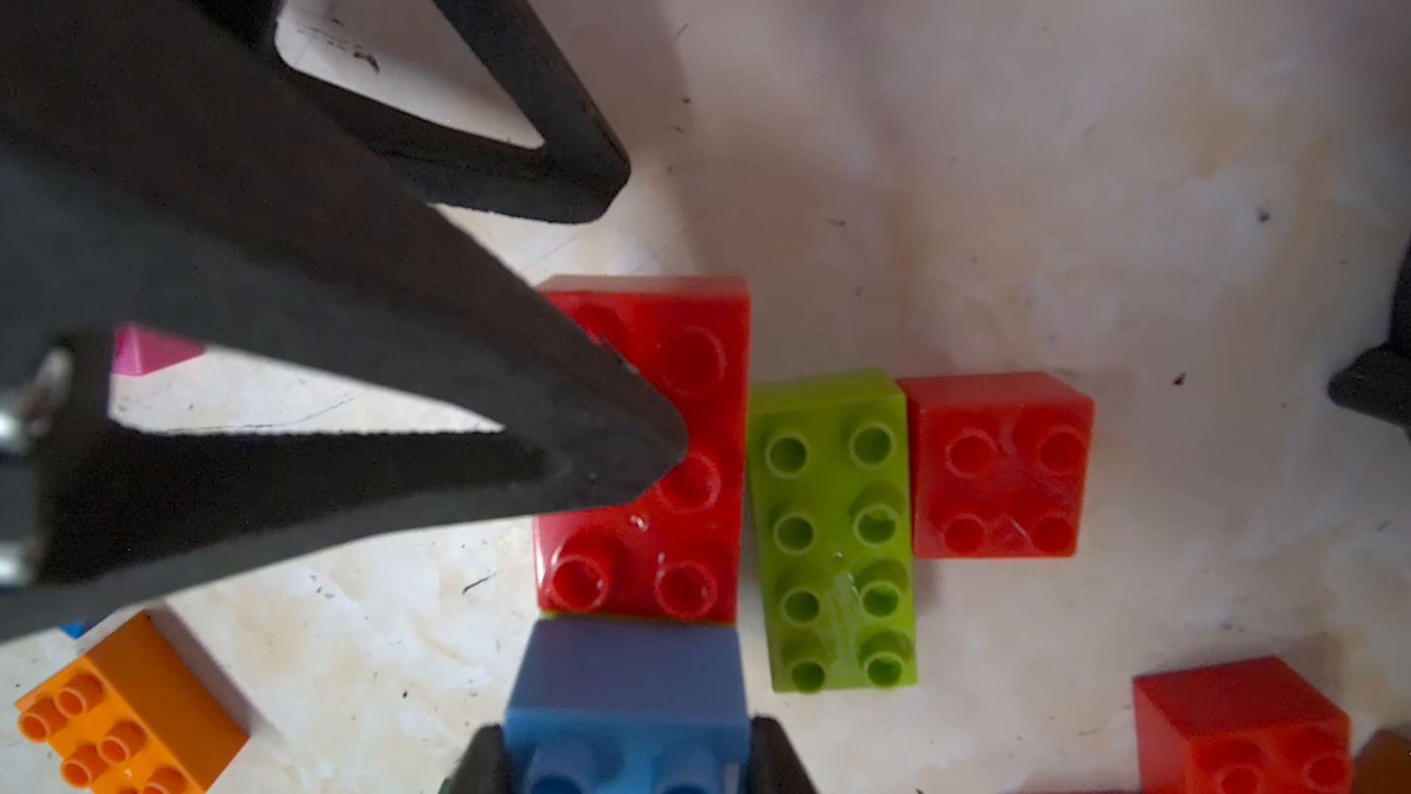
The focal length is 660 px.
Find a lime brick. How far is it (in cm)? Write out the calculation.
Position in the image: (825, 439)
Edges: (756, 536), (910, 526)
Apparent size = √((910 - 756)² + (536 - 526)²) = 154 px
Actual size ≈ 2.9 cm
Distance = focal length · actual size / apparent size = 660 · 2.9 / 154 = 12.4 cm
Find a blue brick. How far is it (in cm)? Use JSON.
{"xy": [624, 721], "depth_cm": 7.9}
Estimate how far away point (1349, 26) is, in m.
0.115
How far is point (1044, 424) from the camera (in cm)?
12.1
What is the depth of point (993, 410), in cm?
12.2
